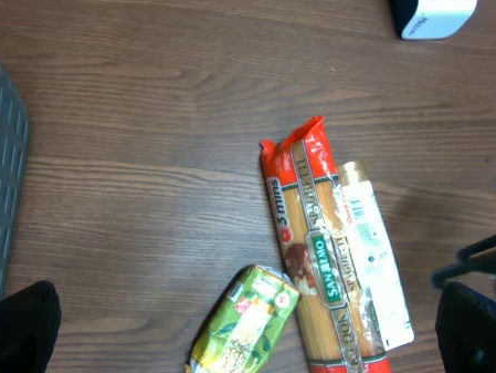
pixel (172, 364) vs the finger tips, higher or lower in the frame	lower
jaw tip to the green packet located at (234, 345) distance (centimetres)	28.6
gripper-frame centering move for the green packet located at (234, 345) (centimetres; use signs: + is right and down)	-0.6, 23.1
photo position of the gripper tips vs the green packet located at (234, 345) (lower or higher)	higher
